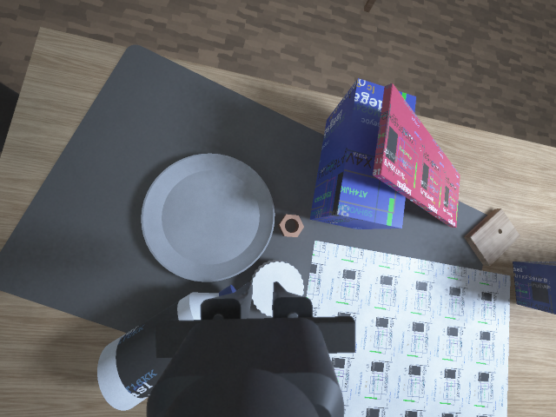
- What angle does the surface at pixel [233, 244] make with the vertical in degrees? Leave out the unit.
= 90
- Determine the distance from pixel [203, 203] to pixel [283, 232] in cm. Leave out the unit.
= 10
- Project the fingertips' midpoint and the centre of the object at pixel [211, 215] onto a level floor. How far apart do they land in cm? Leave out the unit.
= 8
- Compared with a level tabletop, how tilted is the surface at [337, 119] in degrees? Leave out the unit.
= 90
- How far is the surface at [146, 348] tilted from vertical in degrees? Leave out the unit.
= 64
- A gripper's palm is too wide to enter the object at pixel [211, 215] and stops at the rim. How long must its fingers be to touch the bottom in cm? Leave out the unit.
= 1
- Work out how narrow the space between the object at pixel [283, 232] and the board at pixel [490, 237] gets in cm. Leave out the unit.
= 24
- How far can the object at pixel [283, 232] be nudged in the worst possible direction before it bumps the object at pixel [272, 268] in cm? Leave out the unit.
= 3
